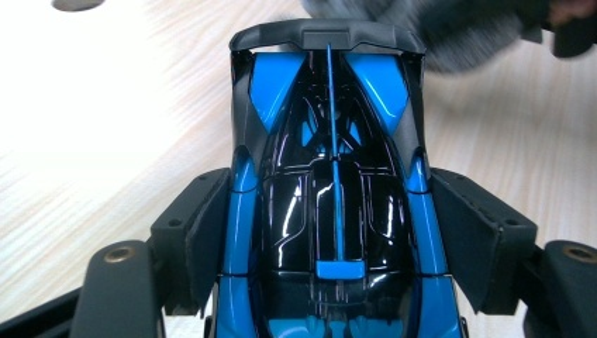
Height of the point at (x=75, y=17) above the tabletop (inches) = 0.0
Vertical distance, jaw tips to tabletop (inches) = 2.7
